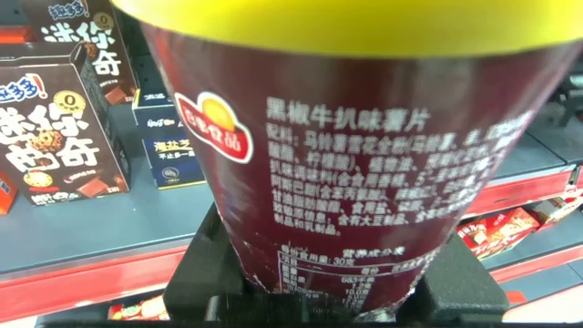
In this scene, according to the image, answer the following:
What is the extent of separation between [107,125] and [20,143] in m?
0.06

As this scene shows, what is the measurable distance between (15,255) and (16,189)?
0.07 m

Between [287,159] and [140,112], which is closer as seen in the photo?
[287,159]

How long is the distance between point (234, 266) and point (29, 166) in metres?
0.28

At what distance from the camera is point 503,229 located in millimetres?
702

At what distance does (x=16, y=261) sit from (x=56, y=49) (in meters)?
0.18

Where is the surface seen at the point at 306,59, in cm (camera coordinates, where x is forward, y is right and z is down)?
(3.2, 0.2, -1.2)

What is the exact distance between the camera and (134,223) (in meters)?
0.29

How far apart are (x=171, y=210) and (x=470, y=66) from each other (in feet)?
1.04

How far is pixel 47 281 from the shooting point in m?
0.25

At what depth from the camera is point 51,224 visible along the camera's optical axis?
0.929 feet

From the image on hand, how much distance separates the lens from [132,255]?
27.1cm

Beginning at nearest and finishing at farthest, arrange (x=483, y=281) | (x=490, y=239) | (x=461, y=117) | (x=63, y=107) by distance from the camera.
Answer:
(x=461, y=117)
(x=483, y=281)
(x=63, y=107)
(x=490, y=239)

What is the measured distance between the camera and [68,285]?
0.852 ft

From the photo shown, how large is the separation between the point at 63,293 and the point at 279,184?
0.31 metres

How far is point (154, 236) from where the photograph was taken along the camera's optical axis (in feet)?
0.94

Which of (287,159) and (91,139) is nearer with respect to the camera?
(287,159)

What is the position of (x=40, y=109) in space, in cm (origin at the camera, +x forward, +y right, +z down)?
(22.8, -19.3, -4.5)

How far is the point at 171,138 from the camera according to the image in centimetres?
28.3

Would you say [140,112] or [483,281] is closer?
[483,281]

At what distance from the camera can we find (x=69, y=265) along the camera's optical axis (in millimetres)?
257

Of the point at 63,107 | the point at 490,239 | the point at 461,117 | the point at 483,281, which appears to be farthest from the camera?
the point at 490,239

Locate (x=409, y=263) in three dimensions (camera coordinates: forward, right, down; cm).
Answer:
(6.0, 2.4, 1.9)
